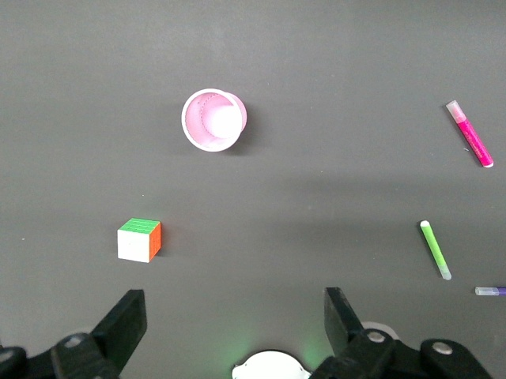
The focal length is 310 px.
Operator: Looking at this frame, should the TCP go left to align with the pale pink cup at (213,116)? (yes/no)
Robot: Yes.
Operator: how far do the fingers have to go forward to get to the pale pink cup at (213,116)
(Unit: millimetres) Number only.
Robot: 381
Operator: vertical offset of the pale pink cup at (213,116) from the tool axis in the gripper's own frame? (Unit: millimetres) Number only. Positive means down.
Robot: -162
